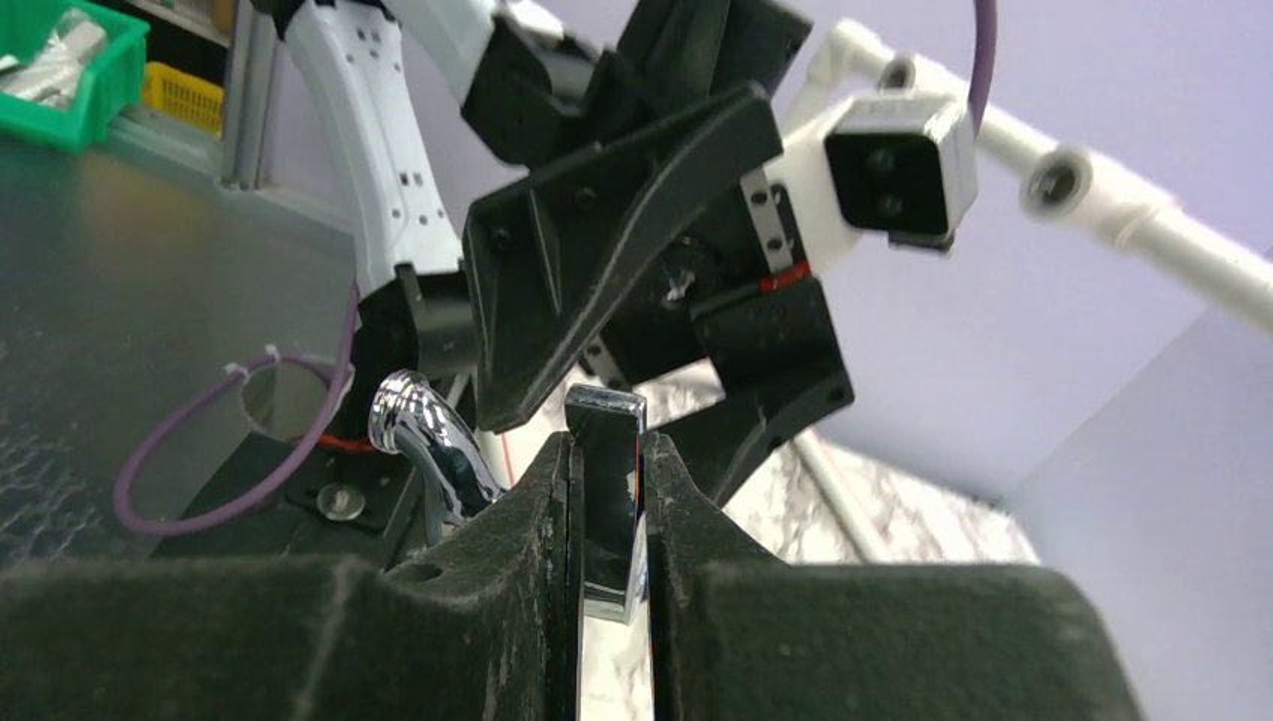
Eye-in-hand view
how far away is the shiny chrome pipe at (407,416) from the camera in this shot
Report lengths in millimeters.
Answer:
That's 146 millimeters.
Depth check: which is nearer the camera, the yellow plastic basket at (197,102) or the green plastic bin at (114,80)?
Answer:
The green plastic bin sits closer.
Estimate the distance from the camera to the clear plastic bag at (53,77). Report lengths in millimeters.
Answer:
Close to 590 millimeters.
